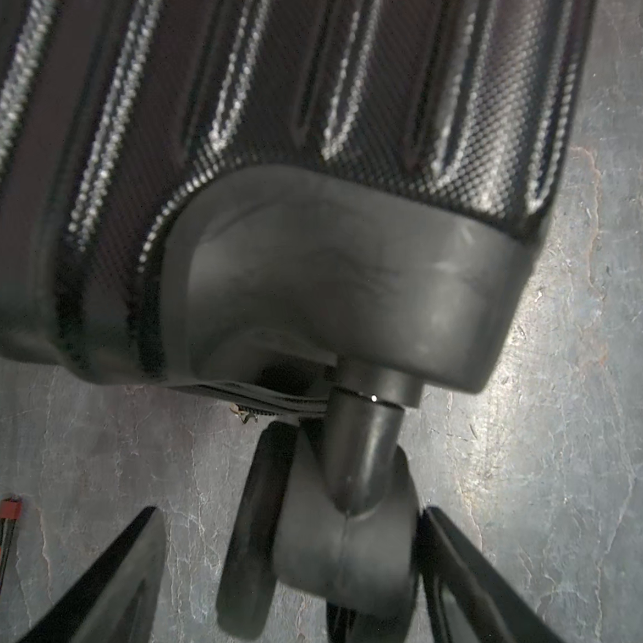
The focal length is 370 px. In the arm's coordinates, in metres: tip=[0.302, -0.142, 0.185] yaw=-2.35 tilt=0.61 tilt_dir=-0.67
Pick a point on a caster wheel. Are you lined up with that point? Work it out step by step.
Caster wheel: pixel (345, 549)
Where the gripper would land if lowered straight down: (287, 531)
Gap right in the picture ≈ 0.013 m
Gap up in the picture ≈ 0.004 m
Picture right, in the arm's axes = (cos(yaw), sin(yaw)) = (cos(-2.35), sin(-2.35)) = (-0.703, -0.711)
Picture up, in the arm's axes = (-sin(yaw), cos(yaw)) = (0.711, -0.703)
Move = gap right * picture right + gap up * picture up = 0.013 * (-0.703, -0.711) + 0.004 * (0.711, -0.703) = (-0.006, -0.012) m
New position = tip + move = (0.302, -0.142) + (-0.006, -0.012) = (0.296, -0.154) m
Length of the move = sqrt((-0.006)^2 + (-0.012)^2) = 0.013 m
Lined up (within 0.02 m)? 0.013 < 0.02, so yes
